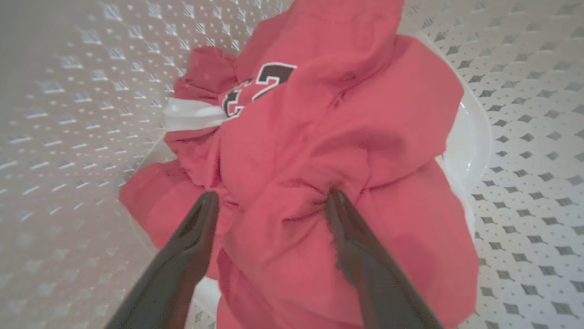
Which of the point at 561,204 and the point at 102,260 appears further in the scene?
the point at 102,260

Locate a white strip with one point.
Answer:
(193,115)

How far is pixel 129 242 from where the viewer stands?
0.19 meters

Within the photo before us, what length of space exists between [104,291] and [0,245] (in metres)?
0.07

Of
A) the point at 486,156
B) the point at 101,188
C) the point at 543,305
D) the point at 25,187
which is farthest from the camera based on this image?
the point at 486,156

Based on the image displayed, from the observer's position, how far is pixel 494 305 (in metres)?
0.15

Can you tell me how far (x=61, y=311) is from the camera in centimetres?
13.3

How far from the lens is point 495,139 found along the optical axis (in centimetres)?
18.3

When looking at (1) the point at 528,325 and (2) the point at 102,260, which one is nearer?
(1) the point at 528,325

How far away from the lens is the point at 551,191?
0.497 feet

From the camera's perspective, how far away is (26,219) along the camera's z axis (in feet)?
0.38

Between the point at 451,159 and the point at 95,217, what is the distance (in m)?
0.24

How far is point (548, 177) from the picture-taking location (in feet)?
0.50

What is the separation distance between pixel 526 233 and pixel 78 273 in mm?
257

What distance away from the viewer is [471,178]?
201 mm

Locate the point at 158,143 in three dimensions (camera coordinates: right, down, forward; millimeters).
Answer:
(-89, -14, 180)

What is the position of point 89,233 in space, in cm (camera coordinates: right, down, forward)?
(-12.2, 4.1, 15.9)

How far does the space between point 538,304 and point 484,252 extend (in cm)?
4.3
